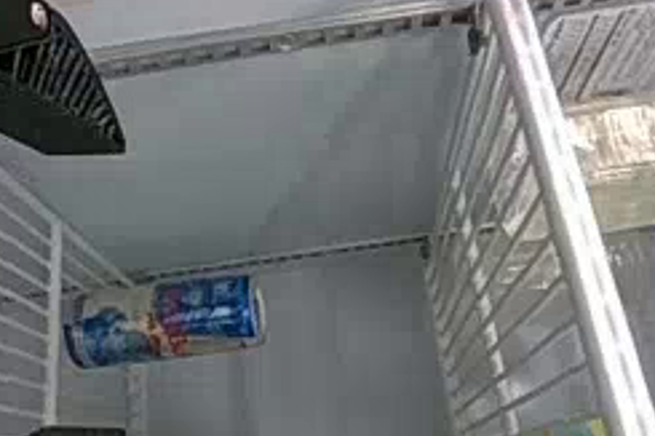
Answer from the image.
### Tell me how wide the can at [145, 322] is. (in mm) Use a full sentence.
The width of the can at [145, 322] is 52 mm.

### Give the depth of the can at [145, 322] relative to the camera. (in mm) Use a full sentence.
The range from the camera to the can at [145, 322] is 391 mm.

### What would the can at [145, 322] measure tip to tip in mm? Use a full sentence.
A ruler laid along the can at [145, 322] would read about 134 mm.

